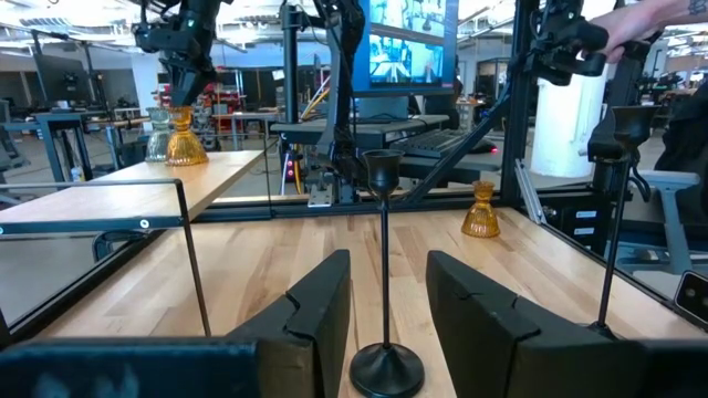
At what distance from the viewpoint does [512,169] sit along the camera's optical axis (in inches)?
30.17

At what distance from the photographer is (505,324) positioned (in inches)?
2.48

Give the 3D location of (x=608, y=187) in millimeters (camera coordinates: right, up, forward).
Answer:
(580, 34, 817)

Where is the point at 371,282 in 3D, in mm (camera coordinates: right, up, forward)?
(19, -112, 501)

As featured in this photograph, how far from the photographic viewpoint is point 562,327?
6.1 cm

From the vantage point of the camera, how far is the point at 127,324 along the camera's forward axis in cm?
42.6

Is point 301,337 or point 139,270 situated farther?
point 139,270

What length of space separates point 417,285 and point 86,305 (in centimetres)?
43.5

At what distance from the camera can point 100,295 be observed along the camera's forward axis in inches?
19.05

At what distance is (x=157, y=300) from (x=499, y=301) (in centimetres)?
51.2

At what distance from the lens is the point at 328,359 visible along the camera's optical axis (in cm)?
6.9

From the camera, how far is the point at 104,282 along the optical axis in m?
0.51

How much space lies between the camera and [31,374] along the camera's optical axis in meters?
0.04

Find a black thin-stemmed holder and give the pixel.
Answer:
[385, 275]

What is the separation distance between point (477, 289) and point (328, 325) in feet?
0.11

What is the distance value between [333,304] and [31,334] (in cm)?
52.3

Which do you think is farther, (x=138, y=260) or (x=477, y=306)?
(x=138, y=260)
